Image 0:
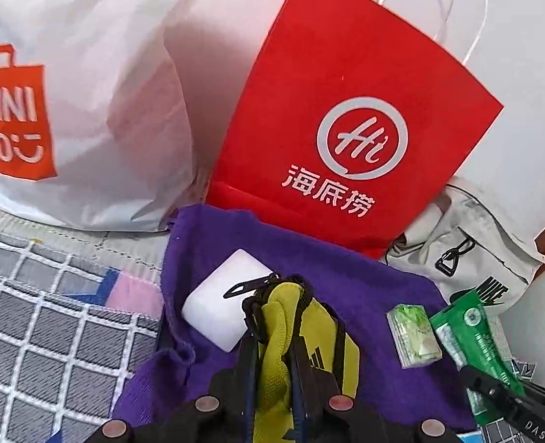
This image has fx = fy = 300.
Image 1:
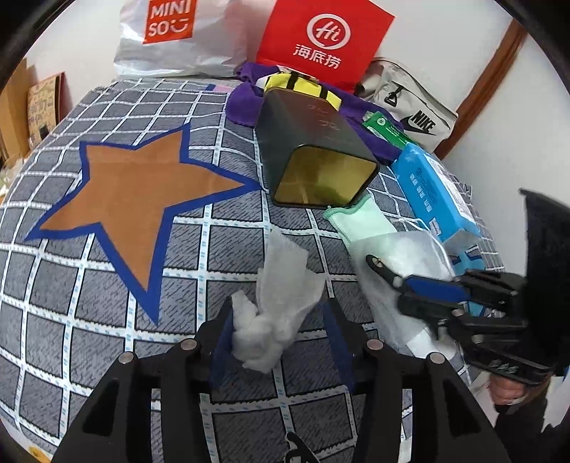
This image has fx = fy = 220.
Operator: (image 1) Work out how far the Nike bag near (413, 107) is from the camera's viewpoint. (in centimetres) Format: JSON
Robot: {"estimate_cm": 38.1}
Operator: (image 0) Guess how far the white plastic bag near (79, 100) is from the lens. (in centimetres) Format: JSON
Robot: {"estimate_cm": 14.0}
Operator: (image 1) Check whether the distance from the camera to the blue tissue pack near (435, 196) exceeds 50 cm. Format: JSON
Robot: {"estimate": false}
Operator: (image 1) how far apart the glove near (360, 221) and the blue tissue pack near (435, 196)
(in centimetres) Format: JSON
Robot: {"estimate_cm": 12.7}
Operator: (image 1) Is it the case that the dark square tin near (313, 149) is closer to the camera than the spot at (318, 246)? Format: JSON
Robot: {"estimate": true}
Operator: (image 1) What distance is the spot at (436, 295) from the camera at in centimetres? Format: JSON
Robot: {"estimate_cm": 14.3}
